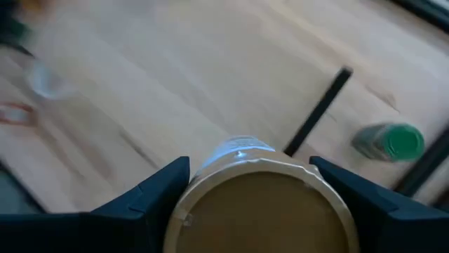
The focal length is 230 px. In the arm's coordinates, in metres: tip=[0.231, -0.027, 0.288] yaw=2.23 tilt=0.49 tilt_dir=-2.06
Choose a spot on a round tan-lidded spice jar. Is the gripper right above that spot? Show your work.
Round tan-lidded spice jar: at (261, 206)
Going straight down, the gripper lands at: (250, 166)
Gap right in the picture ≈ 0.008 m
Gap up in the picture ≈ -0.009 m
Picture right, in the arm's axes = (cos(yaw), sin(yaw)) = (cos(2.23), sin(2.23)) = (-0.612, 0.790)
Picture up, in the arm's axes = (-sin(yaw), cos(yaw)) = (-0.790, -0.612)
Move = gap right × picture right + gap up × picture up = 0.008 × (-0.612, 0.790) + (-0.009) × (-0.790, -0.612) = (0.002, 0.012) m
New position = tip + move = (0.231, -0.027) + (0.002, 0.012) = (0.233, -0.015) m
Distance to move = √(0.002² + 0.012²) = 0.012 m
Lined up (within 0.02 m)? 0.012 < 0.02, so yes
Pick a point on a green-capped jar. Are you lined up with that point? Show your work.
Green-capped jar: at (389, 143)
Going straight down, the gripper lands at: (250, 166)
Gap right in the picture ≈ 0.145 m
Gap up in the picture ≈ 0.014 m
Picture right, in the arm's axes = (cos(yaw), sin(yaw)) = (cos(2.23), sin(2.23)) = (-0.612, 0.790)
Picture up, in the arm's axes = (-sin(yaw), cos(yaw)) = (-0.790, -0.612)
Move = gap right × picture right + gap up × picture up = 0.145 × (-0.612, 0.790) + 0.014 × (-0.790, -0.612) = (-0.100, 0.106) m
New position = tip + move = (0.231, -0.027) + (-0.100, 0.106) = (0.131, 0.079) m
Distance to move = √((-0.100)² + 0.106²) = 0.146 m
Lined up (within 0.02 m)? 0.146 ≥ 0.02, so no
